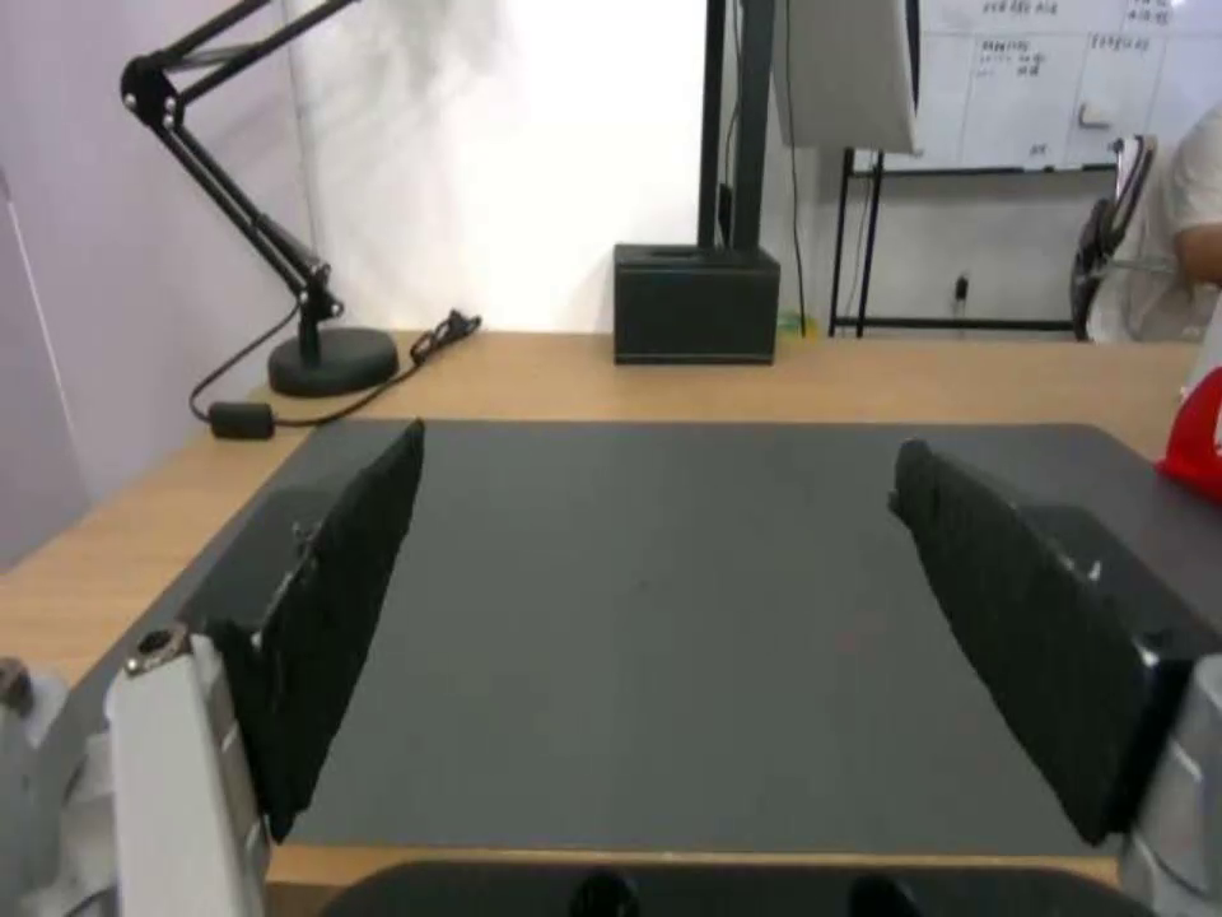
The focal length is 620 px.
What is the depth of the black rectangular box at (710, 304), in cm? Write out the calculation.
True span ≈ 19.9 cm
Edge pixels: (614, 304), (777, 304)
Span in the image = 777 - 614 = 163 px
Depth = focal length * true span / span in the image = 620 * 19.9 / 163 = 75.7 cm
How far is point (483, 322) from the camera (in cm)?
90.6
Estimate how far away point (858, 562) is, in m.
0.447
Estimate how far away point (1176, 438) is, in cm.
53.4
